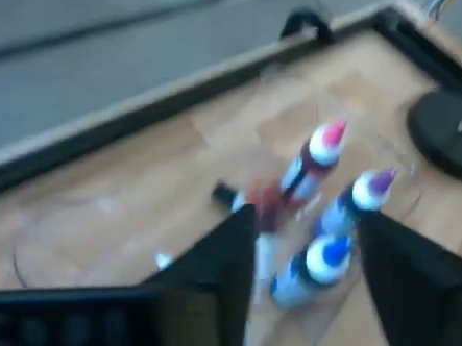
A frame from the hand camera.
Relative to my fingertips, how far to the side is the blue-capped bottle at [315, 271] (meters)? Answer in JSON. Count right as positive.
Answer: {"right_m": 0.013}
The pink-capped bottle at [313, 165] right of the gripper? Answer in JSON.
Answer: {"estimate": true}
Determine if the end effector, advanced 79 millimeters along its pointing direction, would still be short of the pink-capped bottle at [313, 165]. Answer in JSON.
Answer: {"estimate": true}
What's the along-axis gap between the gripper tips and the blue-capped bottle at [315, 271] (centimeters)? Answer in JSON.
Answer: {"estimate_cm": 9.0}
